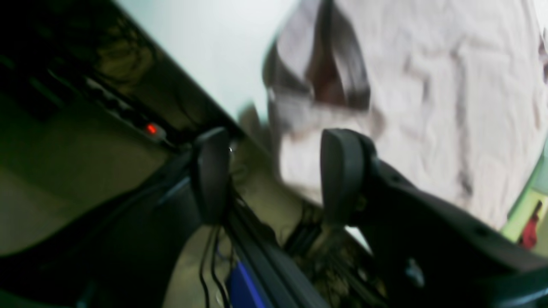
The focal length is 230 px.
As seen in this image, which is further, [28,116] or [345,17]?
[28,116]

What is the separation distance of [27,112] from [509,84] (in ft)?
3.42

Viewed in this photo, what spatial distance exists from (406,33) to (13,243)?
1088 mm

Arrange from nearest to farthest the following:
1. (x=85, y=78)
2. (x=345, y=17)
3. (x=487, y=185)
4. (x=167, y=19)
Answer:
(x=167, y=19) → (x=345, y=17) → (x=487, y=185) → (x=85, y=78)

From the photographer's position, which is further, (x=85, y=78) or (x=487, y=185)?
(x=85, y=78)

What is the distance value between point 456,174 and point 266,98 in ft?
1.05

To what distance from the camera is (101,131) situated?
2.292ft

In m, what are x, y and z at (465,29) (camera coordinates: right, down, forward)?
(0.200, -0.136, 0.245)

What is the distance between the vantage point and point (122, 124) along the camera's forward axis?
71.8cm

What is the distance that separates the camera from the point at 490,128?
34.3 centimetres

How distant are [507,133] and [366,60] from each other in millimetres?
353

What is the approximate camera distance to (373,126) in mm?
227

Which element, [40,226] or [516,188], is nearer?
[516,188]

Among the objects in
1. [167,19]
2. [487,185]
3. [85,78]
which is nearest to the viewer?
[167,19]

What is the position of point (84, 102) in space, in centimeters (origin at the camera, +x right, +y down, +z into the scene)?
(-55.4, -15.5, 65.7)

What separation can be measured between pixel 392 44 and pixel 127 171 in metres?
0.83

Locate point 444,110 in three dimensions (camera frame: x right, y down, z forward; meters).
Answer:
(0.196, -0.055, 0.273)

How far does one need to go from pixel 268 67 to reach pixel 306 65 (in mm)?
31

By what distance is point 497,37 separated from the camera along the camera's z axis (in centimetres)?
27.8

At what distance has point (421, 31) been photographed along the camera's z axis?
218mm

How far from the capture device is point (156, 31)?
0.386 ft

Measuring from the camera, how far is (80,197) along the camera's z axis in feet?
2.38

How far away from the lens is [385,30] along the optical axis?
7.83 inches
